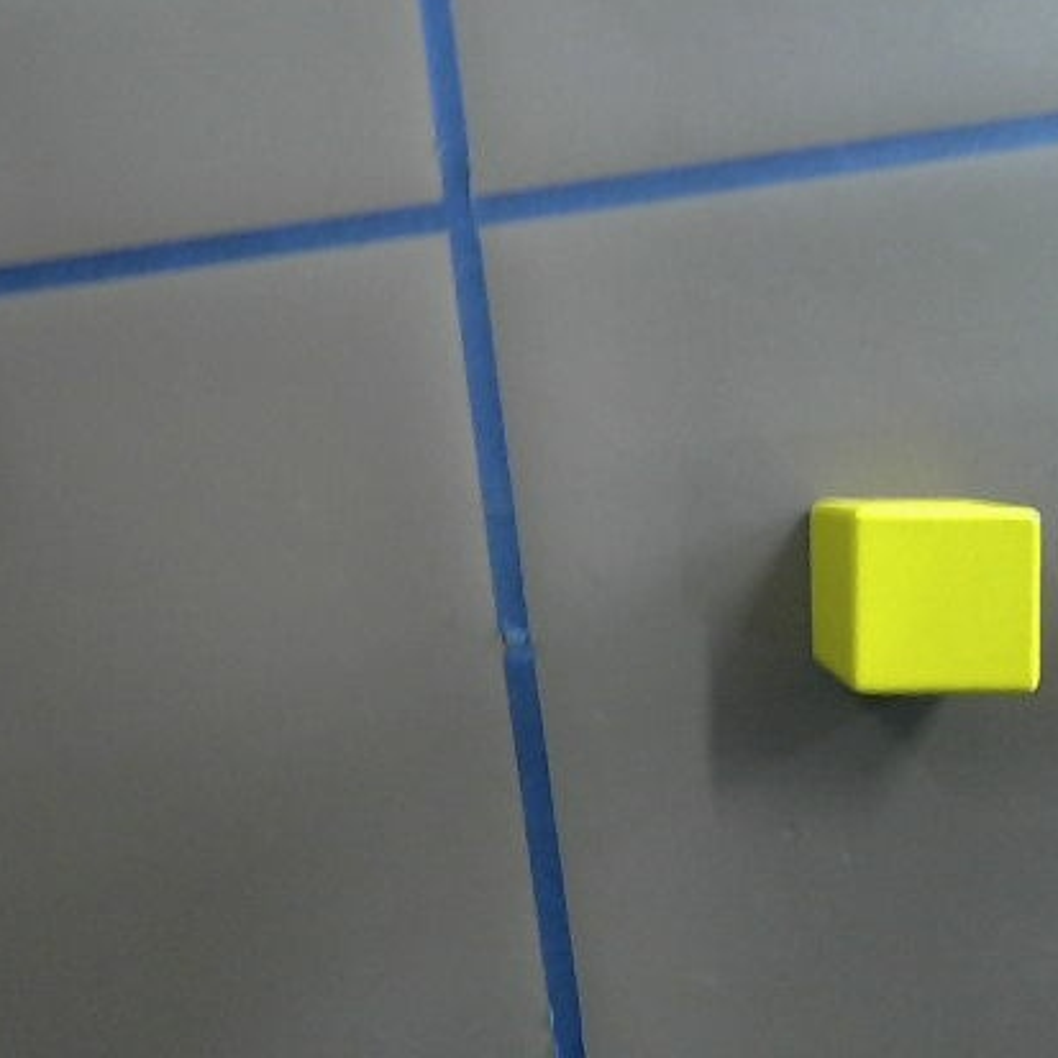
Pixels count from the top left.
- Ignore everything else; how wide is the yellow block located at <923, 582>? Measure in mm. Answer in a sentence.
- The width of the yellow block located at <923, 582> is 61 mm.
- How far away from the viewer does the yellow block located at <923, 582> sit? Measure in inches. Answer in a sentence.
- The distance from the camera to the yellow block located at <923, 582> is 12.5 in.
